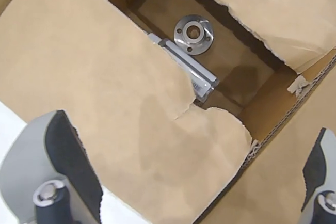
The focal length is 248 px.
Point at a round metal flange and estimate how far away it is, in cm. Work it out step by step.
Position in the image: (194, 33)
Endpoints: (178, 22), (210, 46)
Span in pixels = √((210 - 178)² + (46 - 22)²) = 40 px
Physical span ≈ 5.9 cm
Depth = focal length × physical span / span in pixels = 248 × 5.9 / 40 = 36.6 cm
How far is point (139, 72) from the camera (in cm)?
19.6
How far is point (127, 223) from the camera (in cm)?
37.2
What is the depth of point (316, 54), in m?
0.230
